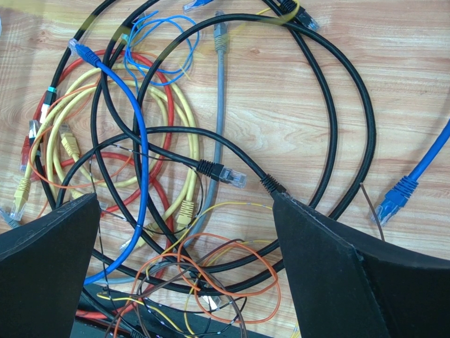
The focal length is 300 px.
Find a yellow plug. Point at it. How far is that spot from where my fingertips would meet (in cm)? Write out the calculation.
Where the fingertips would meet: pixel (185, 202), depth ≈ 14.9 cm
Yellow plug: pixel (22, 191), depth ≈ 31.1 cm
Ahead = object depth - fingertip depth = 31.1 - 14.9 = 16.2 cm
Right of the fingertips ≈ -16.9 cm
Down from the fingertips ≈ 0.8 cm
Straight-line distance = √(ahead² + right² + down²) = √(16.2² + (-16.9)² + 0.8²) = 23.4 cm
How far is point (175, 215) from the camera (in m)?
0.296
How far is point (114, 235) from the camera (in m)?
0.312
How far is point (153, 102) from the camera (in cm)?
32.6
